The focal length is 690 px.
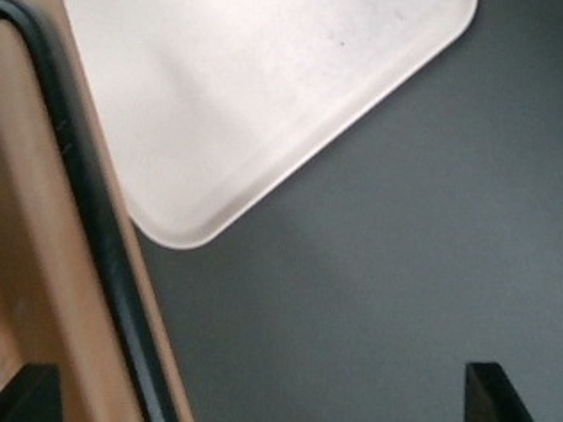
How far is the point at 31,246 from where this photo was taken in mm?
200

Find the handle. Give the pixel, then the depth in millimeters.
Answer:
[86, 212], 181 millimeters

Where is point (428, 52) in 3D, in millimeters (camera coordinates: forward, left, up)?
(420, -92, 99)

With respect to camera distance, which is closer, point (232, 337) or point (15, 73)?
point (15, 73)

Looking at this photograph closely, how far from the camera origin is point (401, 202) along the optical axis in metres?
0.45

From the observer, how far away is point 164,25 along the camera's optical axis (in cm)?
43.6

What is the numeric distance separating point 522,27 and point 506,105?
1.95 inches

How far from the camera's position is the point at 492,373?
0.13m

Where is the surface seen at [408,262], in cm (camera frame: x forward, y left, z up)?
(45.8, -8.4, -3.3)

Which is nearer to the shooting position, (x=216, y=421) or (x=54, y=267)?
(x=54, y=267)

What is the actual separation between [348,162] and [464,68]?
9.5 cm

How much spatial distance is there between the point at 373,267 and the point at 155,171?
15.8 cm

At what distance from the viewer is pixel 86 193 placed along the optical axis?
0.594 feet

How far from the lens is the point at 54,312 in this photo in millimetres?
203

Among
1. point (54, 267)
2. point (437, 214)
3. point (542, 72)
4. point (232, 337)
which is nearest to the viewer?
point (54, 267)

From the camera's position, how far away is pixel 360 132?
0.44 meters

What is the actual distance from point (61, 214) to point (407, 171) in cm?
27.0

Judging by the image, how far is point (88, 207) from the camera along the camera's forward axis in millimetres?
181
